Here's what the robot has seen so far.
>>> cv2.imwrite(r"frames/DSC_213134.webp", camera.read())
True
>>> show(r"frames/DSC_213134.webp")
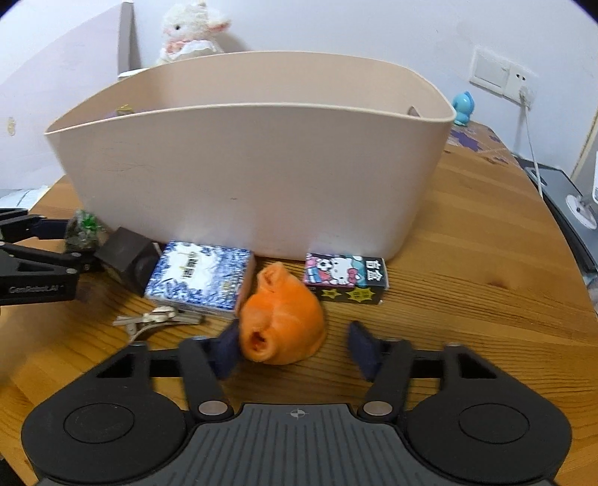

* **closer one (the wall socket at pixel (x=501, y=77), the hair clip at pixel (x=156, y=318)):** the hair clip
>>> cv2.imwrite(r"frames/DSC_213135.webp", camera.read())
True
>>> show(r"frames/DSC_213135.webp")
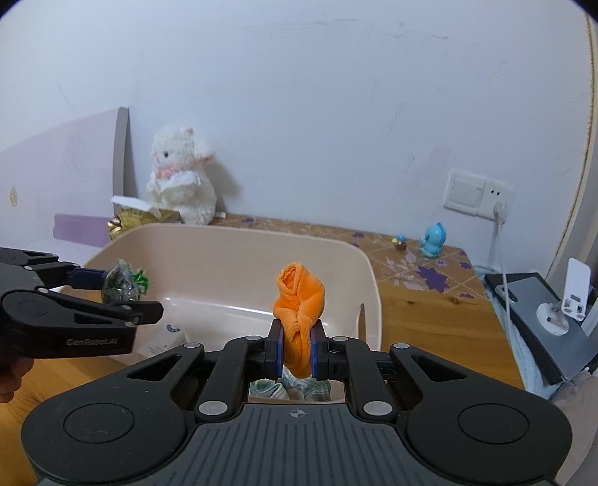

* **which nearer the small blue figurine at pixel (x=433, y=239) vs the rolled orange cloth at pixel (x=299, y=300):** the rolled orange cloth
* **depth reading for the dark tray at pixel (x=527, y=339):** 38.3 cm
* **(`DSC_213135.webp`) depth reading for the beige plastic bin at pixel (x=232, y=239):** 31.8 cm
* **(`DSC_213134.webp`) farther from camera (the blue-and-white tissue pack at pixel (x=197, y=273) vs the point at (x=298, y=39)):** the point at (x=298, y=39)
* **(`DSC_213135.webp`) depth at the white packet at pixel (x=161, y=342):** 28.9 cm
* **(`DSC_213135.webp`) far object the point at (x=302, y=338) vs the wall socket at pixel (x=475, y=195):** the wall socket at pixel (x=475, y=195)
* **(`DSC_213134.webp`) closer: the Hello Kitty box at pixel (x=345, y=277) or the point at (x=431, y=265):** the Hello Kitty box at pixel (x=345, y=277)
